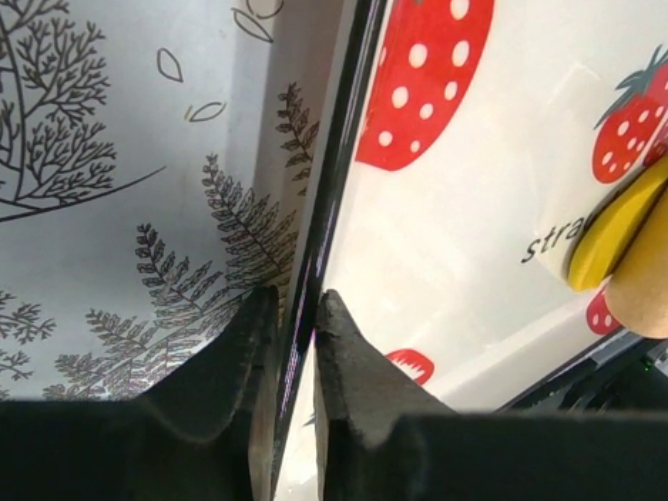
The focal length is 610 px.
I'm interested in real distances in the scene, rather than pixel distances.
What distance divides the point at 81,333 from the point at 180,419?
5.8 cm

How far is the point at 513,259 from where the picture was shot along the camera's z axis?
0.231 m

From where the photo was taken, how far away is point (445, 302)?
21.7 centimetres

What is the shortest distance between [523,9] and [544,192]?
8.5 centimetres

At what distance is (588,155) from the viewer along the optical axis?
0.704ft

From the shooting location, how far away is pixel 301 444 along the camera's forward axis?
0.200 m

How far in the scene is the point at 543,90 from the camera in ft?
0.550

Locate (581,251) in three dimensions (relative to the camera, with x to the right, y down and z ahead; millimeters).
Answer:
(104, 0, 264)

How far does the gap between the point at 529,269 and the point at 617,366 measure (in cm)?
32.4

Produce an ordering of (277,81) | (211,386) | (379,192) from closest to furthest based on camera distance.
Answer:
(211,386) < (277,81) < (379,192)

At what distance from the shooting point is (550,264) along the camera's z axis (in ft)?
0.850

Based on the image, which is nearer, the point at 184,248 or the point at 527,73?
the point at 184,248

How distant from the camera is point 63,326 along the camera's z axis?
0.375 ft

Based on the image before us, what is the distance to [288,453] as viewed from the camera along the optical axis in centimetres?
19.8

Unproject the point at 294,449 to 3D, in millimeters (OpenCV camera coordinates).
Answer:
(-13, 63, 198)

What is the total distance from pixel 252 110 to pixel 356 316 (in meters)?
0.088

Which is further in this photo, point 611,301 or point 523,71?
point 611,301

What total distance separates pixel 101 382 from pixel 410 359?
0.127 metres

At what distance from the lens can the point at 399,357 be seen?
8.78 inches

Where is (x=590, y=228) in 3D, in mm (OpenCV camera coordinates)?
(106, -9, 260)

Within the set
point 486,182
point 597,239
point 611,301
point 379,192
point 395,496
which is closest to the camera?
point 395,496

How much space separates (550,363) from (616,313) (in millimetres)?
74

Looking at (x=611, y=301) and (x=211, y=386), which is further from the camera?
(x=611, y=301)
